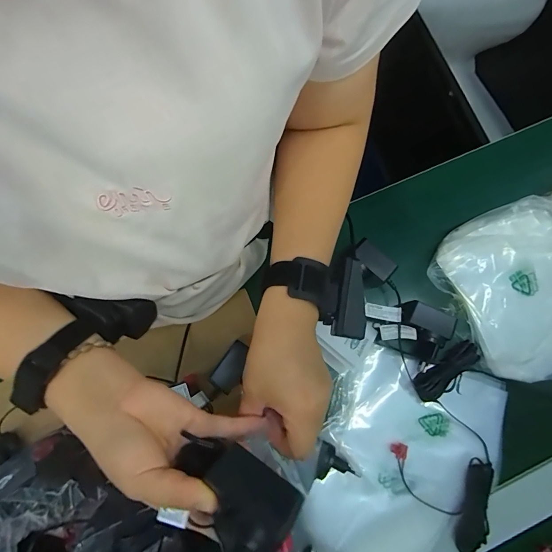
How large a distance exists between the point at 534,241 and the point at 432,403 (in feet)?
0.802

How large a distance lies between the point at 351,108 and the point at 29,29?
9.02 inches

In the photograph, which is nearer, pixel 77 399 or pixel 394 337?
pixel 77 399

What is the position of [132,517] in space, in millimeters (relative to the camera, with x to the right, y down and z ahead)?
(-151, 254, 356)

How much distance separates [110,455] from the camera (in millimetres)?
221

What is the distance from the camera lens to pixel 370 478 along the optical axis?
0.403 metres

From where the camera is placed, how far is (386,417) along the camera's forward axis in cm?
41.7

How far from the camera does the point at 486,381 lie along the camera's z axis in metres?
0.434

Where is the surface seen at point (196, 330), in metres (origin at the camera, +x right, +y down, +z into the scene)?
(-0.105, 0.072, 0.446)

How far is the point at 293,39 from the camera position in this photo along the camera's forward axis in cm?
15.5

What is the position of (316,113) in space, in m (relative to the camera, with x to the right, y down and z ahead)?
(0.034, -0.137, 0.285)

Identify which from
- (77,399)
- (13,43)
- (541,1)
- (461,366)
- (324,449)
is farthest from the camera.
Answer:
(541,1)

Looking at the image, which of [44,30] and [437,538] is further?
[437,538]

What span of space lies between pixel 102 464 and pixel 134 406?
0.129 feet

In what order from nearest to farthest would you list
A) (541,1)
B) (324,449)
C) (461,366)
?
1. (324,449)
2. (461,366)
3. (541,1)

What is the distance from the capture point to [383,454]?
1.335ft

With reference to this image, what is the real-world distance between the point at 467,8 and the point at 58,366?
1278 millimetres

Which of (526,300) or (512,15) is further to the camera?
(512,15)

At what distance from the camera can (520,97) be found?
2.922ft

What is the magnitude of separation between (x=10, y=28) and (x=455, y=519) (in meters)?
0.547

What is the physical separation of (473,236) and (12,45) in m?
0.476

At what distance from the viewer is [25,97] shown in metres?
0.129

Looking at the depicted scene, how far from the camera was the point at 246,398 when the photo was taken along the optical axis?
0.875ft
